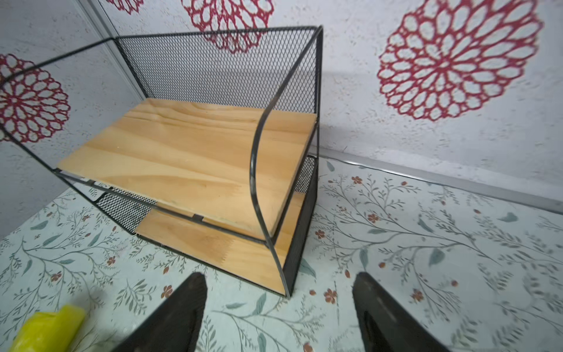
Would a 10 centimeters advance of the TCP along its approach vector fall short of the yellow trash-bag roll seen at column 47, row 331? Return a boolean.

false

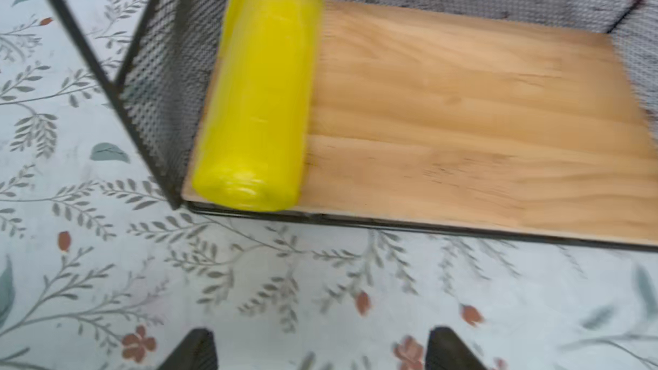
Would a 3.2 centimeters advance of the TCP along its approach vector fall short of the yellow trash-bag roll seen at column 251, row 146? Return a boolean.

true

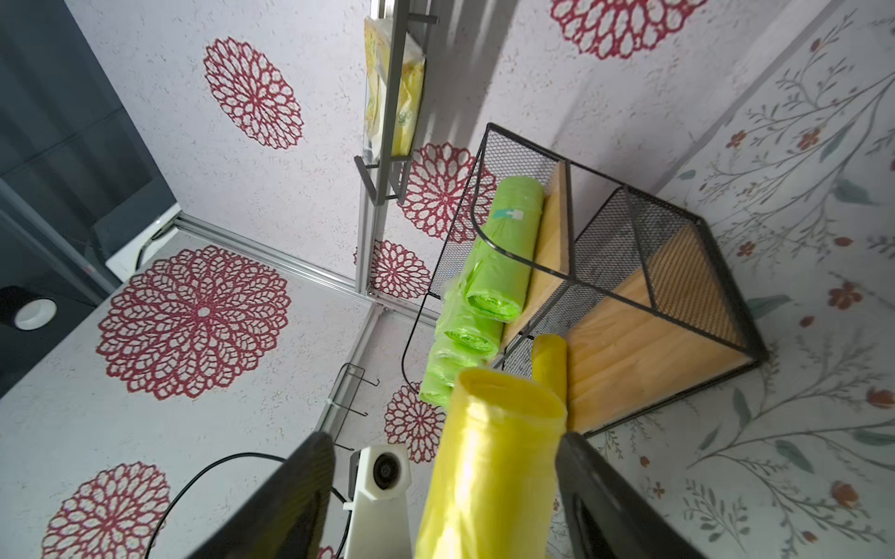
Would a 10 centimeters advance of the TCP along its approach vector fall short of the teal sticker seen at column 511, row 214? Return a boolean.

true

